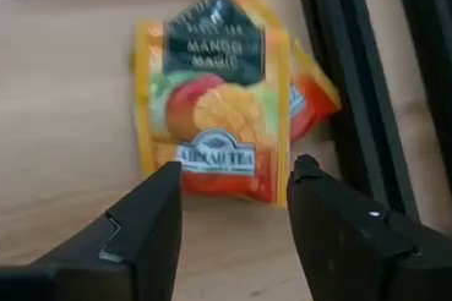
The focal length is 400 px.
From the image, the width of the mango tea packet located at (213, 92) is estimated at 2.7 inches.
